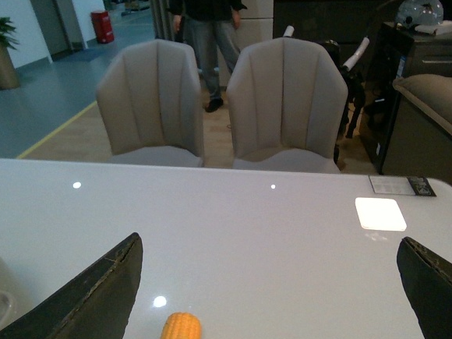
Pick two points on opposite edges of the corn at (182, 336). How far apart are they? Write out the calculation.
Real size ≈ 4.9 cm
Edge pixels: (160, 336), (200, 336)
Apparent size = 200 − 160 = 40 px
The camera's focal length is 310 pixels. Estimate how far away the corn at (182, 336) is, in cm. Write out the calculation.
Distance from the camera = focal length × real size ÷ apparent size = 310 × 4.9 ÷ 40 = 38.0 cm
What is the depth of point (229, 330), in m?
0.433
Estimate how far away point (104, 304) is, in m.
0.077
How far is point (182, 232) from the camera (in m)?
0.614
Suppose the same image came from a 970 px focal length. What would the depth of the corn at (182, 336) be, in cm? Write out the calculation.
Distance from the camera = focal length × real size ÷ apparent size = 970 × 4.9 ÷ 40 = 118.8 cm
